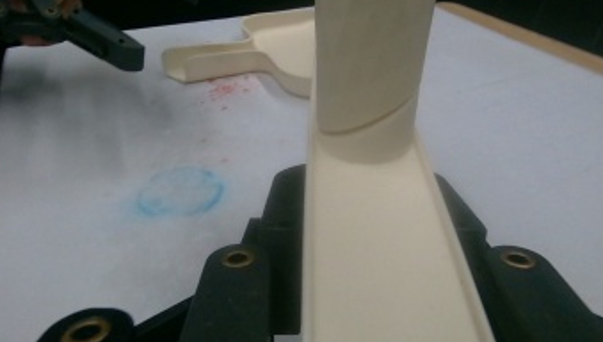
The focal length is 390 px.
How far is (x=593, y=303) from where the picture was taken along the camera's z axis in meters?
0.161

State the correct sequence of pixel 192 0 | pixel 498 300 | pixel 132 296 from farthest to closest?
pixel 192 0 → pixel 132 296 → pixel 498 300

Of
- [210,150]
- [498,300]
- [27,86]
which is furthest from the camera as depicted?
[27,86]

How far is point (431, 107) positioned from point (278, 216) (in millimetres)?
249

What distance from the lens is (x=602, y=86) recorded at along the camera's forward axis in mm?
331

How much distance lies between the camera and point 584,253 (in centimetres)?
18.4

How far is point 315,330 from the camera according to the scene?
0.064m

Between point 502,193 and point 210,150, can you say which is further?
point 210,150

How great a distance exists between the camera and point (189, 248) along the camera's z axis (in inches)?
7.62

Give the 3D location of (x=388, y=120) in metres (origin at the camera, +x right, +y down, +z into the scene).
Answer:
(0.021, -0.012, 0.094)

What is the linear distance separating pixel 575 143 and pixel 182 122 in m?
0.282

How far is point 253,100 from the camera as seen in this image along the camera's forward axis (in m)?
0.313

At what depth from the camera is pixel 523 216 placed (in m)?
0.205

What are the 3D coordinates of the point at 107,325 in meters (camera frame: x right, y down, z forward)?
(-0.030, 0.024, 0.062)

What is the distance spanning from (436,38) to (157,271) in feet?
1.236

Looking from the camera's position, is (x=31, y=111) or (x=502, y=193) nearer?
(x=502, y=193)

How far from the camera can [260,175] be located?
0.782ft

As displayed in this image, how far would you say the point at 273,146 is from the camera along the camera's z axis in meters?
0.262

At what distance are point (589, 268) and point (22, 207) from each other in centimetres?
29.8

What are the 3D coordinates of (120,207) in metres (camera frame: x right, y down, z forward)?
(-0.099, 0.020, 0.218)

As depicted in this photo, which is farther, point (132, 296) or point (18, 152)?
point (18, 152)

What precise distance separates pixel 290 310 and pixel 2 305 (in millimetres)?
162

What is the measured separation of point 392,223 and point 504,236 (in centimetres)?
14.5
